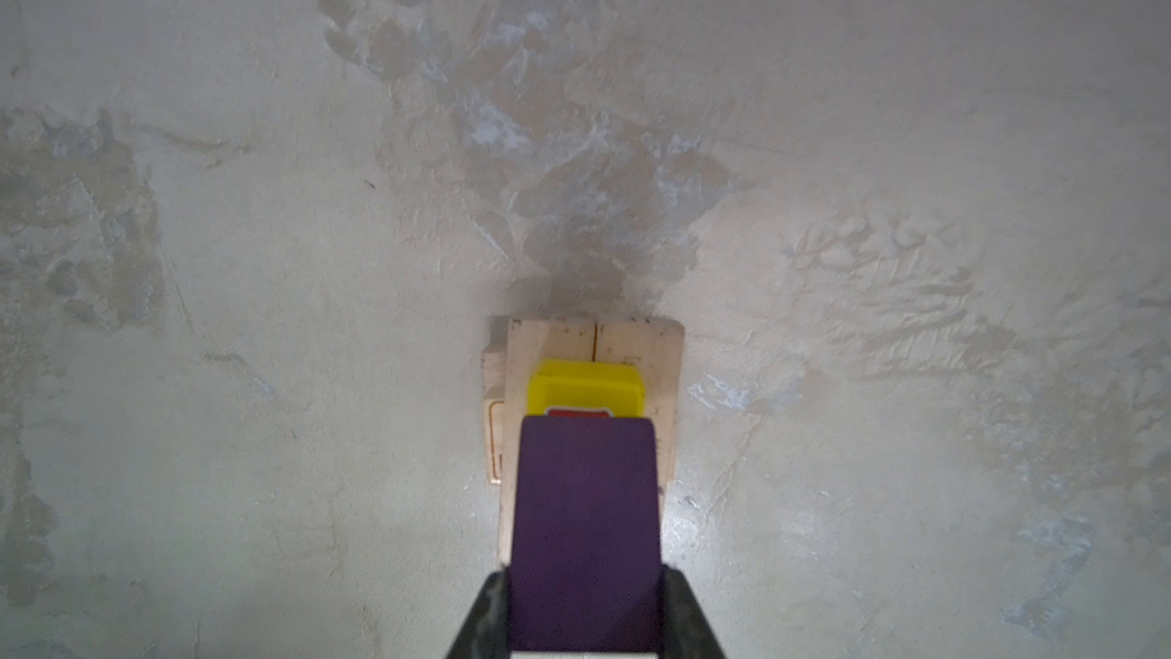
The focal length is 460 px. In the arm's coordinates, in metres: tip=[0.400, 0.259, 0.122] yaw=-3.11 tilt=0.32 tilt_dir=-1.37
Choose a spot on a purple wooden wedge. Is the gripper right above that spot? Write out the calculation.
Purple wooden wedge: at (583, 492)
Spot straight below the gripper: (576, 606)
Gap right in the image: about 0.002 m
Gap up in the image: about 0.021 m
Image right, in the arm's axes = (cos(yaw), sin(yaw)) = (cos(-3.11), sin(-3.11)) = (-1.000, -0.032)
Image up, in the arm's axes = (-sin(yaw), cos(yaw)) = (0.032, -1.000)
Move = gap right * image right + gap up * image up = 0.002 * (-1.000, -0.032) + 0.021 * (0.032, -1.000) = (-0.001, -0.021) m
Goal = tip + move = (0.400, 0.259) + (-0.001, -0.021) = (0.399, 0.238) m
Distance to move = sqrt((-0.001)^2 + (-0.021)^2) = 0.021 m
Lined up (within 0.02 m)? 0.021 >= 0.02, so no
